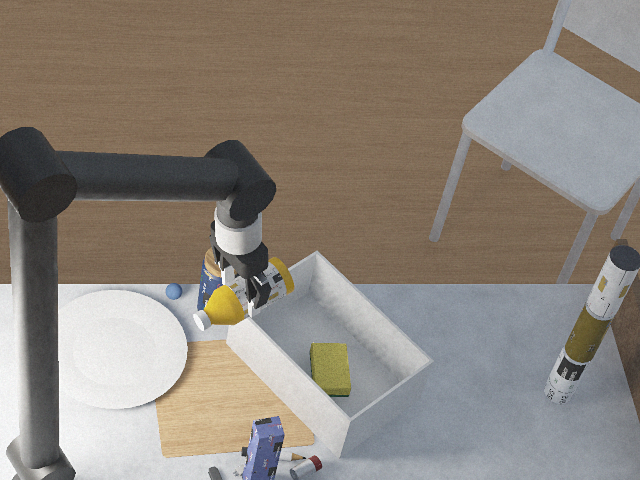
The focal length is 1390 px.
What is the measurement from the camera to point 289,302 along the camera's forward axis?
2546 millimetres

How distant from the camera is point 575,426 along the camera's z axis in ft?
8.129

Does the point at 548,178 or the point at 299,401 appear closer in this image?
the point at 299,401

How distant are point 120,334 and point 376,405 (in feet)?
1.584

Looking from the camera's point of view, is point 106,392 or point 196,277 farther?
point 196,277

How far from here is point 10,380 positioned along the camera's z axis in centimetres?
237.0

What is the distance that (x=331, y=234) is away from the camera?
3.822 metres

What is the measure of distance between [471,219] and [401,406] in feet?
5.199

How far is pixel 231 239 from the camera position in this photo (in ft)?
6.492

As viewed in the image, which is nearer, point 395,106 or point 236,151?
point 236,151

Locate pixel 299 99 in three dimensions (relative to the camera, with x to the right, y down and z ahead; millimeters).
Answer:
(-61, -420, 4141)

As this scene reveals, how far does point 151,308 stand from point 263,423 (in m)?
0.416

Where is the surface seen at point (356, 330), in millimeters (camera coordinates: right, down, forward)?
(66, 164, 2509)

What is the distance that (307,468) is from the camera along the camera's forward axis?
2.315m

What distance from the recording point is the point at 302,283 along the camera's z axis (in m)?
2.530

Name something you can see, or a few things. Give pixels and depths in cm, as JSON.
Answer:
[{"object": "plate", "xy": [118, 349], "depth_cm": 243.5}]

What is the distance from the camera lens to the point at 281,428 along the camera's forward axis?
2.173 metres

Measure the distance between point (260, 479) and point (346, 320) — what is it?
0.384 m
